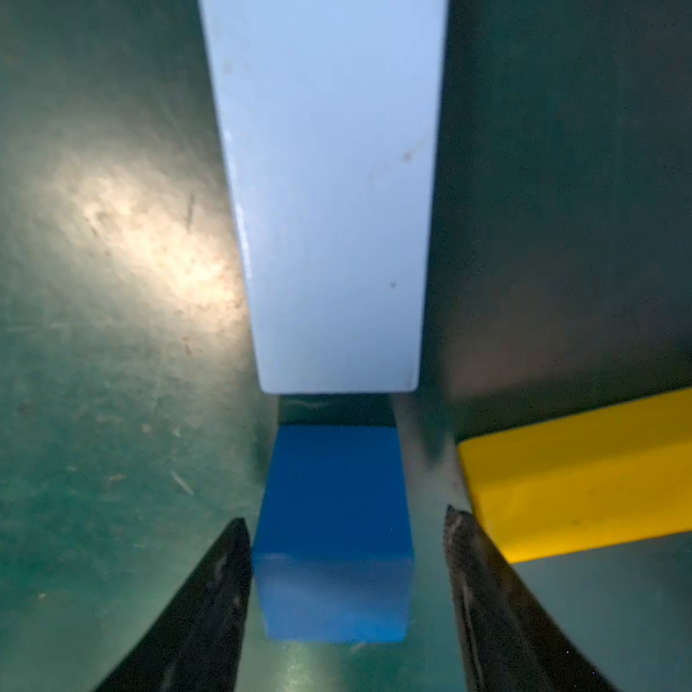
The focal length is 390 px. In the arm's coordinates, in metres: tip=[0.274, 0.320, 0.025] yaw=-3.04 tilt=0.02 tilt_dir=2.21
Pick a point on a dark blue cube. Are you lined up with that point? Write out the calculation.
Dark blue cube: pixel (331, 528)
Going straight down, the gripper lands at: (359, 562)
Offset right in the picture ≈ -0.008 m
Offset up in the picture ≈ 0.025 m
Picture right, in the arm's axes = (cos(yaw), sin(yaw)) = (cos(-3.04), sin(-3.04)) = (-0.995, -0.101)
Picture up, in the arm's axes = (-sin(yaw), cos(yaw)) = (0.101, -0.995)
Move = offset right × picture right + offset up × picture up = -0.008 × (-0.995, -0.101) + 0.025 × (0.101, -0.995) = (0.010, -0.024) m
Target = tip + move = (0.274, 0.320) + (0.010, -0.024) = (0.284, 0.296) m
Distance to move = √(0.010² + (-0.024)²) = 0.026 m
Lined up (within 0.02 m)? 0.026 ≥ 0.02, so no
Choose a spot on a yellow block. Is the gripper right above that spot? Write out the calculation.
Yellow block: pixel (610, 472)
Going straight down, the gripper lands at: (359, 562)
Offset right in the picture ≈ 0.051 m
Offset up in the picture ≈ 0.029 m
Picture right, in the arm's axes = (cos(yaw), sin(yaw)) = (cos(-3.04), sin(-3.04)) = (-0.995, -0.101)
Picture up, in the arm's axes = (-sin(yaw), cos(yaw)) = (0.101, -0.995)
Move = offset right × picture right + offset up × picture up = 0.051 × (-0.995, -0.101) + 0.029 × (0.101, -0.995) = (-0.048, -0.034) m
Target = tip + move = (0.274, 0.320) + (-0.048, -0.034) = (0.226, 0.286) m
Distance to move = √((-0.048)² + (-0.034)²) = 0.059 m
Lined up (within 0.02 m)? 0.059 ≥ 0.02, so no
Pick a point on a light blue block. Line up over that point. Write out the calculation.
Light blue block: pixel (328, 198)
Going straight down, the gripper lands at: (359, 562)
Offset right in the picture ≈ -0.008 m
Offset up in the picture ≈ 0.080 m
Picture right, in the arm's axes = (cos(yaw), sin(yaw)) = (cos(-3.04), sin(-3.04)) = (-0.995, -0.101)
Picture up, in the arm's axes = (-sin(yaw), cos(yaw)) = (0.101, -0.995)
Move = offset right × picture right + offset up × picture up = -0.008 × (-0.995, -0.101) + 0.080 × (0.101, -0.995) = (0.016, -0.079) m
Target = tip + move = (0.274, 0.320) + (0.016, -0.079) = (0.290, 0.241) m
Distance to move = √(0.016² + (-0.079)²) = 0.081 m
Already lined up (within 0.02 m)? 0.081 ≥ 0.02, so no
